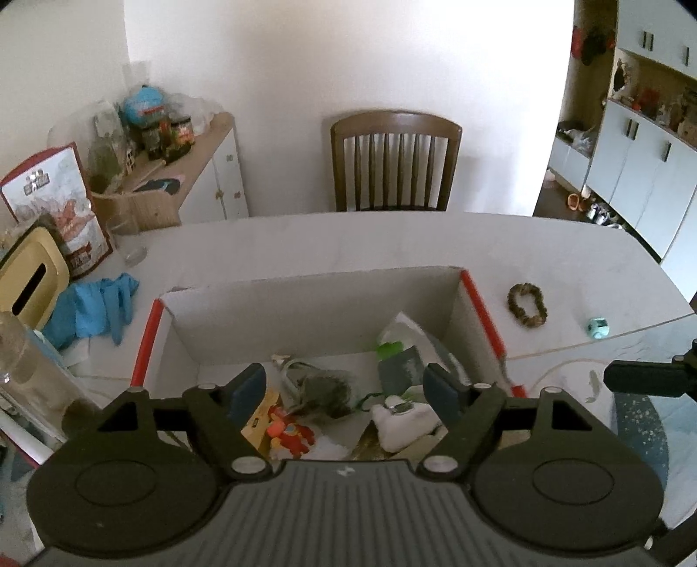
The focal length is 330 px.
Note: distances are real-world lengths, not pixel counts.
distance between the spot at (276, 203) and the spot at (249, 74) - 50.9 cm.
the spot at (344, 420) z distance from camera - 28.2 cm.
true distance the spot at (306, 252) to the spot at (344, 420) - 25.6 cm.
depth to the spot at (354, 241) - 48.1 cm.
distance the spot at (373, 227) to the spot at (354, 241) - 5.0 cm.
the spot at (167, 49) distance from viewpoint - 72.4 cm.
